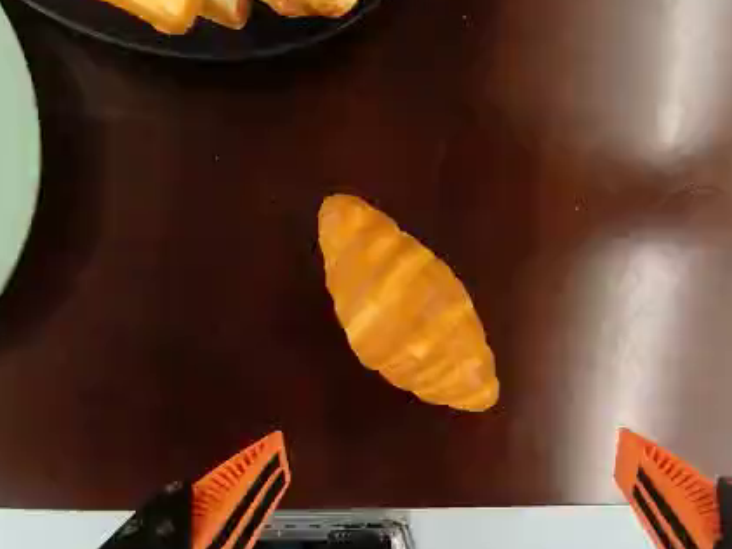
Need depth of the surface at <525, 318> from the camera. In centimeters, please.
25.0 cm.

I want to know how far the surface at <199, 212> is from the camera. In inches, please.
9.7 in.

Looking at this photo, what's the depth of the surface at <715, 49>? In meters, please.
0.271 m.

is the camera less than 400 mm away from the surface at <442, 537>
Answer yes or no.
No.

